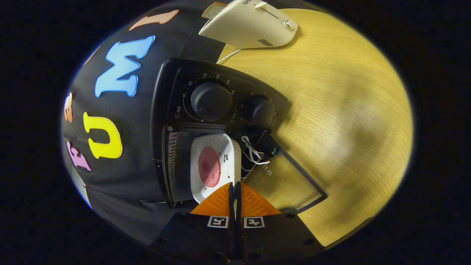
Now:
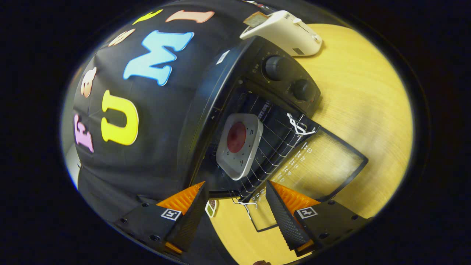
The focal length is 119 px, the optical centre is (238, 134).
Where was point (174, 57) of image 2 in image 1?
[138, 65]
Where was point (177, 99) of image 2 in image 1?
[148, 107]
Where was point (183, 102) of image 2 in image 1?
hidden
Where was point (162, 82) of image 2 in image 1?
[132, 92]
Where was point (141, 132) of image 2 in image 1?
[125, 144]
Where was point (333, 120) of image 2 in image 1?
[302, 135]
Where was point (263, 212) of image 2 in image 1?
hidden
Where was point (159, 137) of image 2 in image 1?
[142, 146]
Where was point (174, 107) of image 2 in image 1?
[147, 115]
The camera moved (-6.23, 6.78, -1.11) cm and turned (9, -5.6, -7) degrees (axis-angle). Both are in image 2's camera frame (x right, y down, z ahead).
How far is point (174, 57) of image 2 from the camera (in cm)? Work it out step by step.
Match in image 1: (138, 65)
Lens distortion: too large to triangulate
Estimated depth ~ 37.1 cm
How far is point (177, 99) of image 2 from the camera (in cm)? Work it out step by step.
Match in image 1: (148, 107)
Lens distortion: too large to triangulate
Estimated depth ~ 47.1 cm
